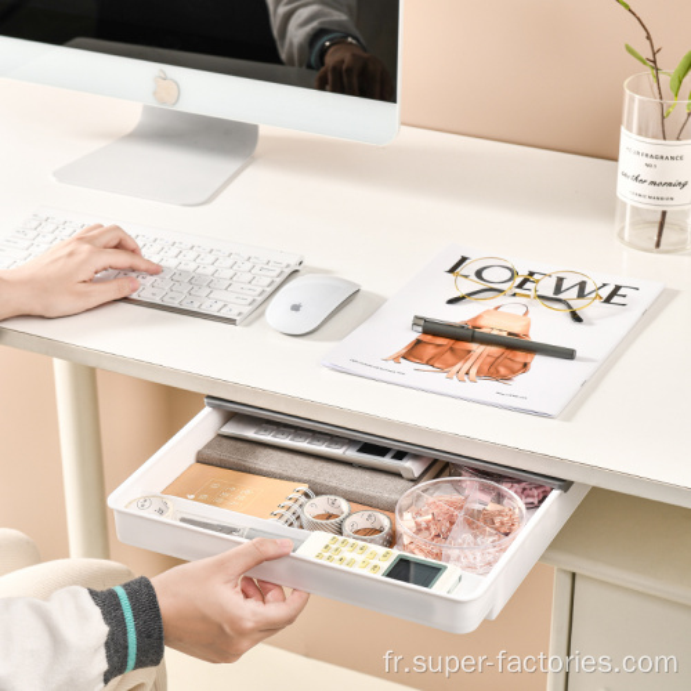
How long is the drawer organizer in actual size, in feet? Answer in a sentence. I'd put the drawer organizer at 1.1ft.
how far between the calculator seen at x=380, y=561 and the monitor stand seen at x=167, y=158
Give it in feet. Tell me briefly. Somewhere around 2.2ft.
How long is the monitor stand, as best you can tell, in feet? Tell me briefly. around 0.7ft
What does the black pen measure lengthwise, in feet? Answer in a sentence. I'd say 0.5ft.
